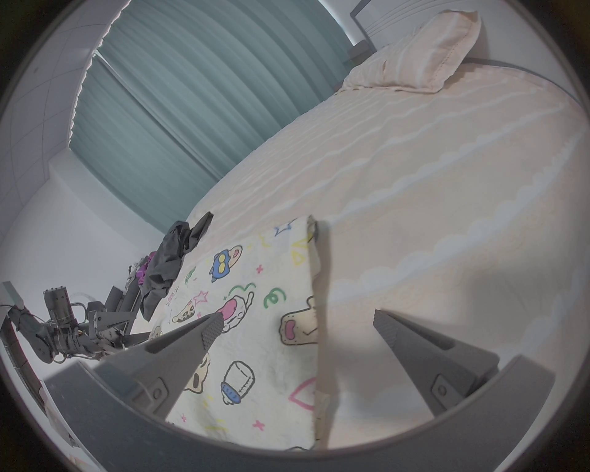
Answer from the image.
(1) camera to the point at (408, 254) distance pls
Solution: 0.097 metres
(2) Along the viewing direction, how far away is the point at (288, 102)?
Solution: 1.090 metres
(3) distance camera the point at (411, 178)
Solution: 0.127 metres
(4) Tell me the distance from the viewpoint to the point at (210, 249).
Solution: 0.344 metres
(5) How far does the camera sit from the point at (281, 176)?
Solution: 0.329 metres
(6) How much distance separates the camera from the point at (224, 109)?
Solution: 1.092 metres
